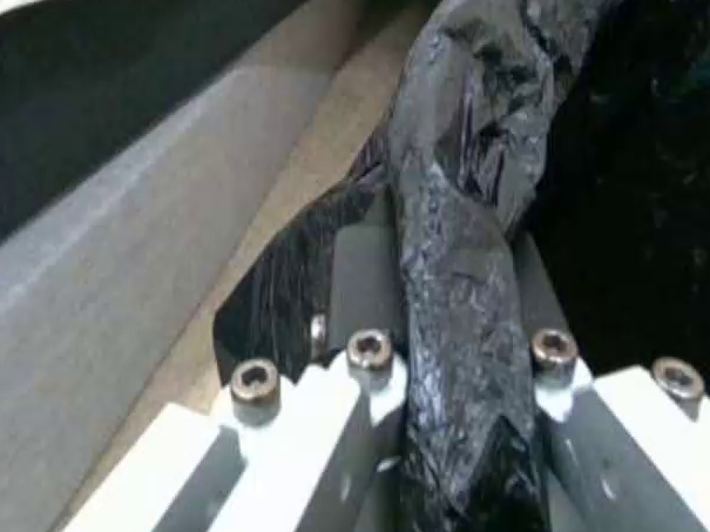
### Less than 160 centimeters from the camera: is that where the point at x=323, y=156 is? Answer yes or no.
yes

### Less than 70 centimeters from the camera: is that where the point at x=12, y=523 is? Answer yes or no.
yes

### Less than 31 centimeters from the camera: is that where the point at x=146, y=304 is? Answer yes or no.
no

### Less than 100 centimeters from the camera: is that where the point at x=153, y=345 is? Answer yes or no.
yes

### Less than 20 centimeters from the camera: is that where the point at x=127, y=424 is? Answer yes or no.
no

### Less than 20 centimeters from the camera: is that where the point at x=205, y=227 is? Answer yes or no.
no

